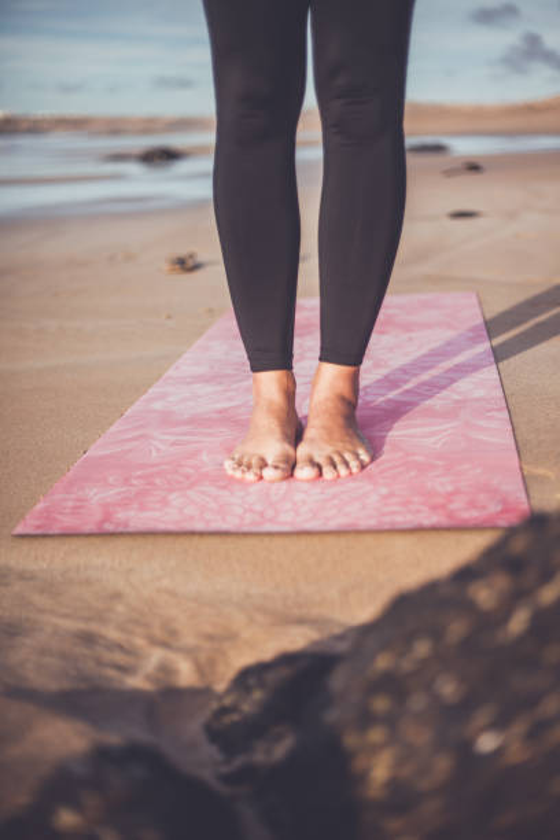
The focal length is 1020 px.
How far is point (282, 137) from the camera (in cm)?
133.9
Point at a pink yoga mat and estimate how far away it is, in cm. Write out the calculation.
Position in the image: (395, 412)
Edges: (13, 531), (507, 408)
Size in pixels = sqrt((507 - 13)**2 + (531 - 408)**2) = 509 px
Real size ~ 70.5 cm
Distance = focal length * real size / size in pixels = 1020 * 70.5 / 509 = 141.3 cm
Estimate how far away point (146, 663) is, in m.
1.032
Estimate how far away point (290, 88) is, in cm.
131.4
